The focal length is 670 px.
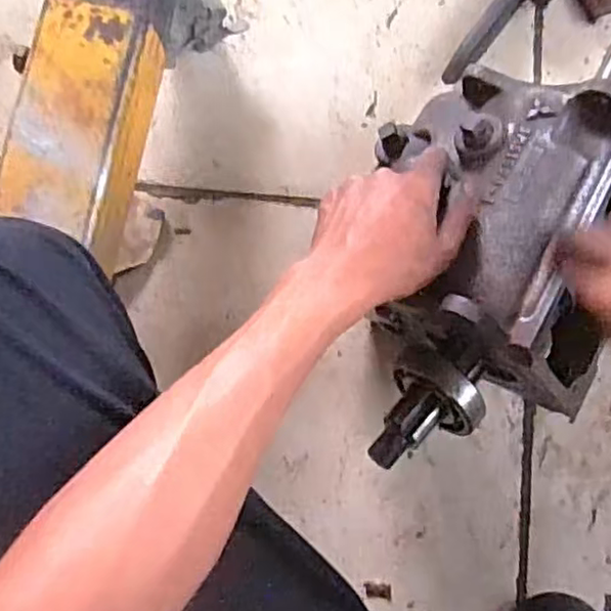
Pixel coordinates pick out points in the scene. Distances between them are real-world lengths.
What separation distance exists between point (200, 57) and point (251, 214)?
6.20 inches

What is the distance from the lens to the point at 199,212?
0.652 metres

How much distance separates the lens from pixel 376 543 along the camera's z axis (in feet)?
2.059

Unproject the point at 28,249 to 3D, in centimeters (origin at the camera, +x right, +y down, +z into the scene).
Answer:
(-14.0, -2.9, 36.1)

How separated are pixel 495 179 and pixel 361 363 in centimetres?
24.6

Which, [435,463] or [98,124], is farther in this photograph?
[435,463]

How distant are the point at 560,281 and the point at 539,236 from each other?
0.036 m

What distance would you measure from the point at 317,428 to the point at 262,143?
0.278 metres

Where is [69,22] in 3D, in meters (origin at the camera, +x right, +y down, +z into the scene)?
(-0.164, -0.199, 0.489)

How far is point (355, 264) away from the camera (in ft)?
1.271

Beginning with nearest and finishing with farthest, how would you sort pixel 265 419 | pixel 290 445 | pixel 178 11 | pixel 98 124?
pixel 265 419
pixel 98 124
pixel 178 11
pixel 290 445

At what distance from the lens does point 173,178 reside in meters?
0.649

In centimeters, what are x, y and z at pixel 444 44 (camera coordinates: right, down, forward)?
(14.2, -26.5, 66.6)

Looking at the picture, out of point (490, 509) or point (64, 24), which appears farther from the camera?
point (490, 509)

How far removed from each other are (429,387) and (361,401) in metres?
0.168

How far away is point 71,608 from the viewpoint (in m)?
0.266

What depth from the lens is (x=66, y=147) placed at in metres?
0.480

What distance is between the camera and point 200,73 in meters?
0.656

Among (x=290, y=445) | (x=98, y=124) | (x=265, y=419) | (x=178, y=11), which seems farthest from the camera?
(x=290, y=445)

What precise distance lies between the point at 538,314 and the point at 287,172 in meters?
0.316

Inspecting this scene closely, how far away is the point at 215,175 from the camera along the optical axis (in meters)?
0.655

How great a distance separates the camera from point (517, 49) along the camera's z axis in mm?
664

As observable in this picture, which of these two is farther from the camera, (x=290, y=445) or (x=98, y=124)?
(x=290, y=445)
